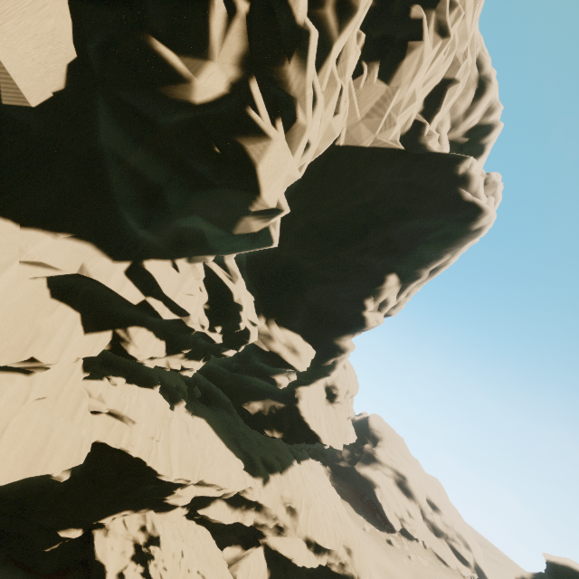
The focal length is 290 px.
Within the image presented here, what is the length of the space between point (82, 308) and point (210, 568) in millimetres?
17217

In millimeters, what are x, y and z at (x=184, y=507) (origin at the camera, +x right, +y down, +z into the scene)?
(-6803, 14103, 18688)

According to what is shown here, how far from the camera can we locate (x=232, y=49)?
20.2 ft

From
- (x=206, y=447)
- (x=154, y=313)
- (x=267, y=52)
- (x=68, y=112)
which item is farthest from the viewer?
(x=206, y=447)

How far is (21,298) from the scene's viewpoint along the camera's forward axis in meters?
6.75

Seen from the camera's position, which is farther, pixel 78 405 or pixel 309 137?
pixel 78 405

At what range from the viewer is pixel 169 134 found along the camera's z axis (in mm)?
6426

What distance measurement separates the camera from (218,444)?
2412 cm

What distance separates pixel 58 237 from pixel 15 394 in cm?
440

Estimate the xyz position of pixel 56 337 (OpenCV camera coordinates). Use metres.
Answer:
(-6.90, 1.43, 8.58)

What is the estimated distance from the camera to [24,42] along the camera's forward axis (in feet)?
14.4

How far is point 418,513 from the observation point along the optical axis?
66.4 m

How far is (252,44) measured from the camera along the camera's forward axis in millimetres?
6465

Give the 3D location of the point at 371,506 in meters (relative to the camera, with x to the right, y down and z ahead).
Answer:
(18.52, 49.02, 65.50)

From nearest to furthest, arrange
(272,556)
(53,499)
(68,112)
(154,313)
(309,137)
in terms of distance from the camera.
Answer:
(68,112)
(309,137)
(154,313)
(53,499)
(272,556)

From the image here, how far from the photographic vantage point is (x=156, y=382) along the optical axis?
17797 mm

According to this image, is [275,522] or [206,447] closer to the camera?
[206,447]

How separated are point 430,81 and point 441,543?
88.5 metres

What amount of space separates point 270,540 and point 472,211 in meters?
32.1

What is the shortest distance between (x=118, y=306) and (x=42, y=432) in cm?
448

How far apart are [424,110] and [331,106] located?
11904 millimetres

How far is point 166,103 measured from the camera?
6.27 metres

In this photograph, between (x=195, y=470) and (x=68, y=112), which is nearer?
(x=68, y=112)
